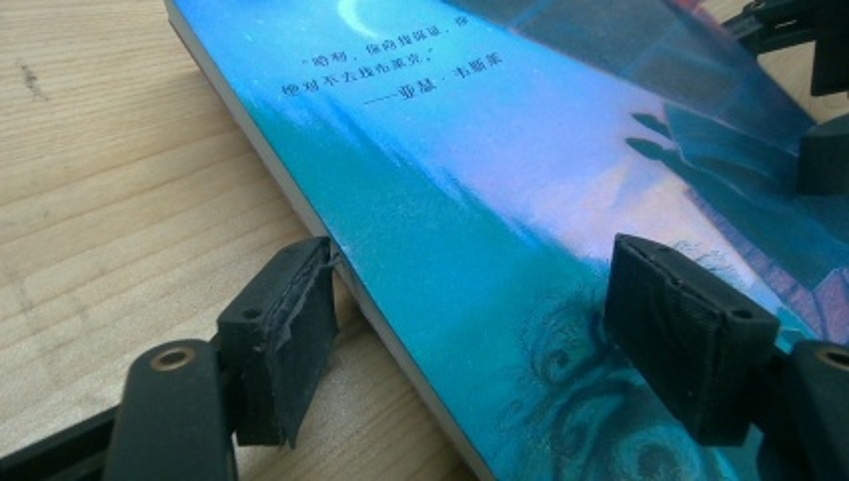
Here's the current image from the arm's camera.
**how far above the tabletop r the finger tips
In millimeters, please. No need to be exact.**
I'd estimate 25 millimetres.

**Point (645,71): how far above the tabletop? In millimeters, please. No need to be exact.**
It's 37 millimetres up.

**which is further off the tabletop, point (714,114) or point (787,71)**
It's point (714,114).

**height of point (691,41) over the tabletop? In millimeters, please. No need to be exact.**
It's 40 millimetres up.

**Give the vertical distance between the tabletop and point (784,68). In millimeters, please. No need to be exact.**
Its height is 0 millimetres.

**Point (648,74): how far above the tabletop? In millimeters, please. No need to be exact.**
Its height is 37 millimetres.

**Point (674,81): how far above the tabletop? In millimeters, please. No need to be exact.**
Its height is 38 millimetres.

